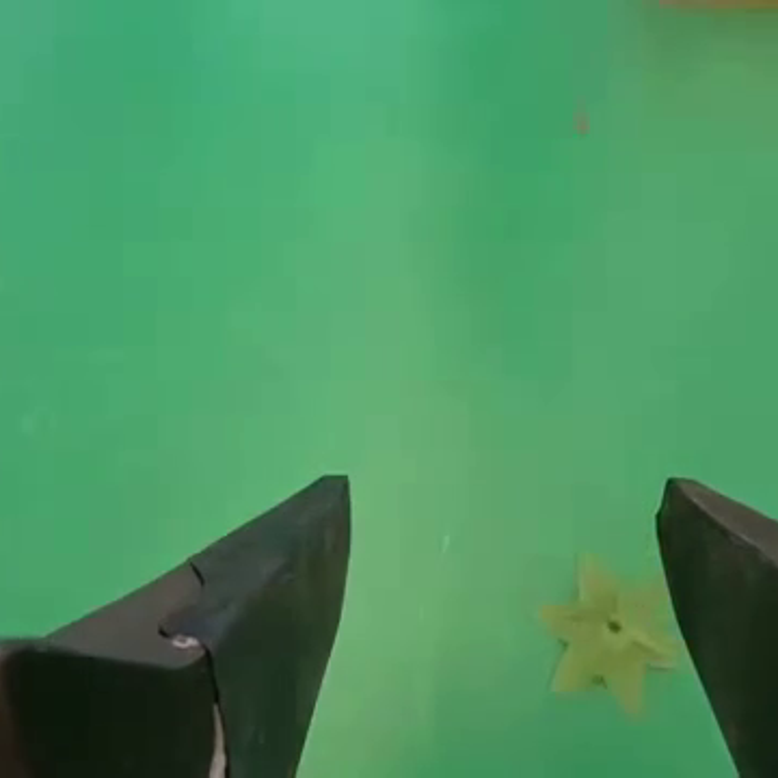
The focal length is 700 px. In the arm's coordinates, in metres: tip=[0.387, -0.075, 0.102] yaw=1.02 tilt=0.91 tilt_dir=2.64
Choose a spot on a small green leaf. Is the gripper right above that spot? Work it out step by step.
Small green leaf: at (612, 634)
Spot straight below the gripper: (501, 664)
Error right in the picture ≈ 0.032 m
Error up in the picture ≈ 0.008 m
Picture right, in the arm's axes = (cos(yaw), sin(yaw)) = (cos(1.02), sin(1.02)) = (0.523, 0.852)
Picture up, in the arm's axes = (-sin(yaw), cos(yaw)) = (-0.852, 0.523)
Move = error right × picture right + error up × picture up = 0.032 × (0.523, 0.852) + 0.008 × (-0.852, 0.523) = (0.010, 0.031) m
Target = tip + move = (0.387, -0.075) + (0.010, 0.031) = (0.397, -0.044) m
Distance to move = √(0.010² + 0.031²) = 0.033 m
Lined up (within 0.02 m)? 0.033 ≥ 0.02, so no
